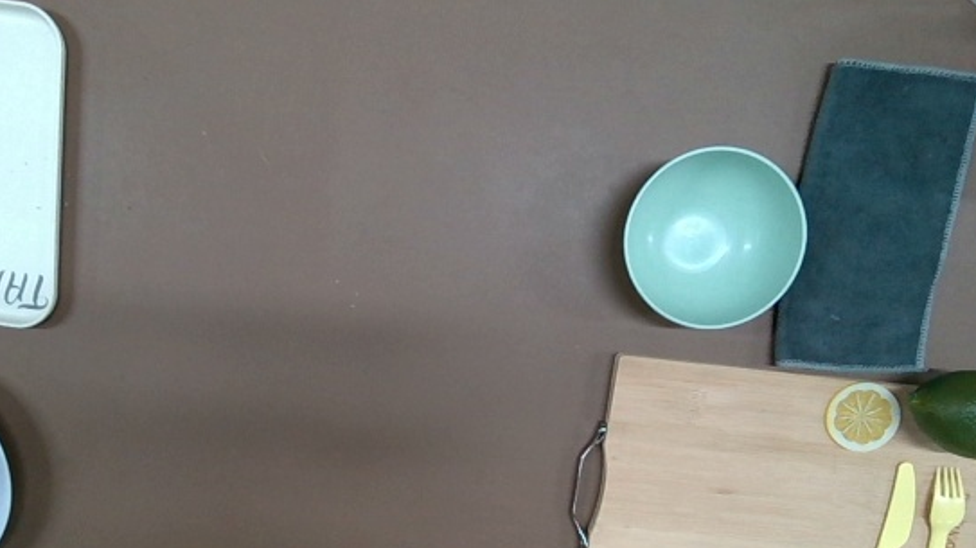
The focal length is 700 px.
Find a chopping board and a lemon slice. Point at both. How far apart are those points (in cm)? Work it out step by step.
Chopping board: pixel (737, 523), depth: about 59.1 cm
Lemon slice: pixel (861, 417), depth: about 56.7 cm
Difference across the image: about 13.0 cm
Depth difference = 59.1 - 56.7 = 2.4 cm
Straight-line distance = sqrt(difference across the image^2 + depth difference^2) = sqrt(13.0^2 + 2.4^2) = 13.2 cm
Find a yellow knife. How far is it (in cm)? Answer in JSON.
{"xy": [901, 511], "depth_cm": 57.9}
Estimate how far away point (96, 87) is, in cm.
57.3
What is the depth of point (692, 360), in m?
0.581
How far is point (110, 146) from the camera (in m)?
0.581
